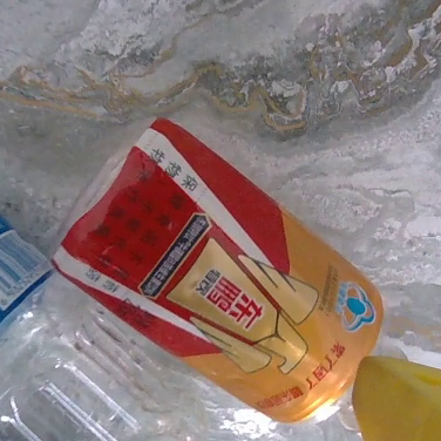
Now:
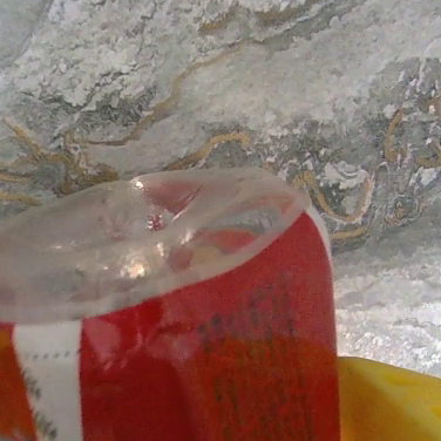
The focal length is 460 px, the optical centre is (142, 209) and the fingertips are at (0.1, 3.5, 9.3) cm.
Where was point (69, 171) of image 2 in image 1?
[112, 94]
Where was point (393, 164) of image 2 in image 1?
[317, 79]
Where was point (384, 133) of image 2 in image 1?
[308, 60]
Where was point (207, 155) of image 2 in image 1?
[195, 80]
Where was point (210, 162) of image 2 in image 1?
[198, 84]
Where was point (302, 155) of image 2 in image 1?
[256, 77]
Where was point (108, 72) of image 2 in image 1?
[133, 35]
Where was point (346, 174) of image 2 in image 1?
[287, 87]
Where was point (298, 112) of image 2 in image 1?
[250, 51]
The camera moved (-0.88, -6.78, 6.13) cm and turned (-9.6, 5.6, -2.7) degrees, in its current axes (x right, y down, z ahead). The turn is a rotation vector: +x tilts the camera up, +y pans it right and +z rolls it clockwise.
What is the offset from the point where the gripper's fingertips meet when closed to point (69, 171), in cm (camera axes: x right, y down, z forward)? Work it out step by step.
In image 1: (112, 94)
Lens distortion: small
With the camera's turn undone = (112, 94) rotated by (9.6, -5.6, 2.7) degrees = (71, 3)
Disparity in y = 3 − 171 = -168 px
Pixels from centre = 3 − 209 = -206 px
Depth = (focal length × move down − pixels from centre × move ahead) / disparity = (460 × (-6.78) − (-206) × 6.13) / (-168) = (-3118.8 − (-1262.78)) / (-168) = -1856.02 / (-168) = 11.0 cm
Right of the camera = (x − centre x) × depth / focal length = (69 − 142) × 11.0 / 460 = -1.7 cm
Down from the camera = (y − centre y) × depth / focal length = (171 − 209) × 11.0 / 460 = -0.9 cm
From the fingertips = (right, down, depth) − fingertips = (-1.7, -0.9, 11.0) − (0.1, 3.5, 9.3) = (-1.8, -4.4, 1.7) cm
Would the fingertips close on that exact spot? no
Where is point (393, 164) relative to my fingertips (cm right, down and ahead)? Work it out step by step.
In image 1: (317, 79)
Lens distortion: small
With the camera's turn undone = (317, 79) rotated by (9.6, -5.6, 2.7) degrees = (284, 5)
Disparity in y = 5 − 164 = -159 px
Pixels from centre = 5 − 209 = -204 px
Depth = (focal length × move down − pixels from centre × move ahead) / disparity = (460 × (-6.78) − (-204) × 6.13) / (-159) = (-3118.8 − (-1250.52)) / (-159) = -1868.28 / (-159) = 11.8 cm
Right of the camera = (x − centre x) × depth / focal length = (393 − 142) × 11.8 / 460 = 6.4 cm
Down from the camera = (y − centre y) × depth / focal length = (164 − 209) × 11.8 / 460 = -1.2 cm
From the fingertips = (right, down, depth) − fingertips = (6.4, -1.2, 11.8) − (0.1, 3.5, 9.3) = (6.3, -4.7, 2.5) cm
Would the fingertips close on that exact spot? no
